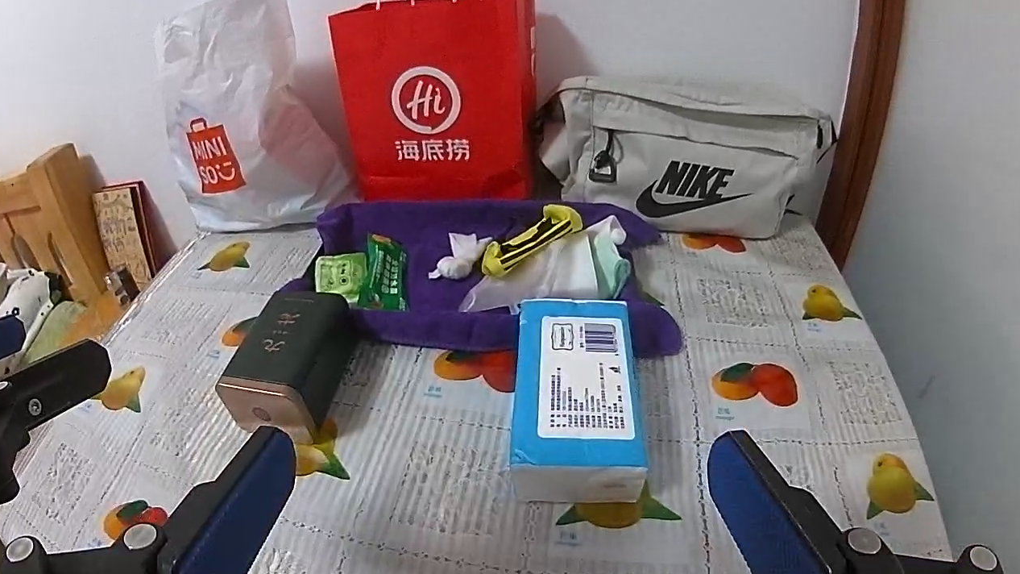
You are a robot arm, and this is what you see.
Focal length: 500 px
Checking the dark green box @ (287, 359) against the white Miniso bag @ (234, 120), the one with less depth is the dark green box.
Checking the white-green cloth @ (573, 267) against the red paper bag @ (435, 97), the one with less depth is the white-green cloth.
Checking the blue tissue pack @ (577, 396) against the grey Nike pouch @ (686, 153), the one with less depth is the blue tissue pack.
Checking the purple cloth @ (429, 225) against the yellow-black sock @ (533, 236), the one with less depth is the yellow-black sock.
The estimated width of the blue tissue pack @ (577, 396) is 8.8 cm.
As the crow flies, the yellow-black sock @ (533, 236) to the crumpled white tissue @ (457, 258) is 9.3 cm.
